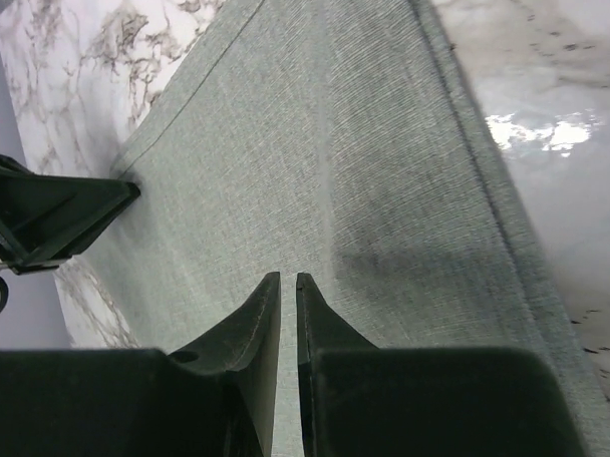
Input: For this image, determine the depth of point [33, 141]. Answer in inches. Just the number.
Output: 20.5
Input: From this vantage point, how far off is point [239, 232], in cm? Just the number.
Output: 22.8
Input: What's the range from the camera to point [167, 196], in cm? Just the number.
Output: 28.2
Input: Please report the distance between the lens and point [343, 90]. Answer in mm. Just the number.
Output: 156
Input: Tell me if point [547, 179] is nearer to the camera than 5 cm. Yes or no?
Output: No
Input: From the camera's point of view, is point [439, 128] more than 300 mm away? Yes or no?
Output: No
